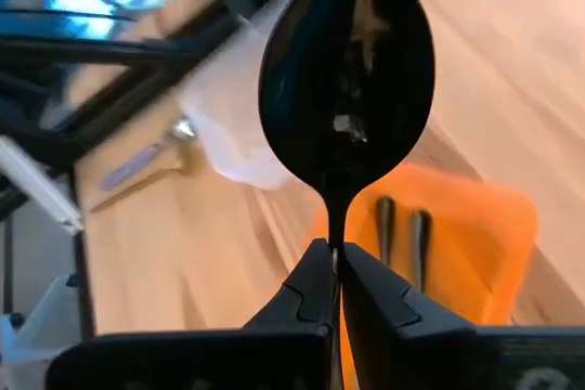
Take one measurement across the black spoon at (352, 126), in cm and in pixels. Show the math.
Actual size ~ 4.2 cm
Edge pixels: (263, 126), (424, 126)
Size in pixels = 424 - 263 = 161 px
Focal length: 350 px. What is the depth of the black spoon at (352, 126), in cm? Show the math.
Depth = focal length * actual size / size in pixels = 350 * 4.2 / 161 = 9.1 cm
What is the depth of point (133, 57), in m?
0.402
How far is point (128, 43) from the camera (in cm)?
39.6
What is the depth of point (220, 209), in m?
0.356
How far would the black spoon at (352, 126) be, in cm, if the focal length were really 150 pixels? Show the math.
Depth = focal length * actual size / size in pixels = 150 * 4.2 / 161 = 3.9 cm
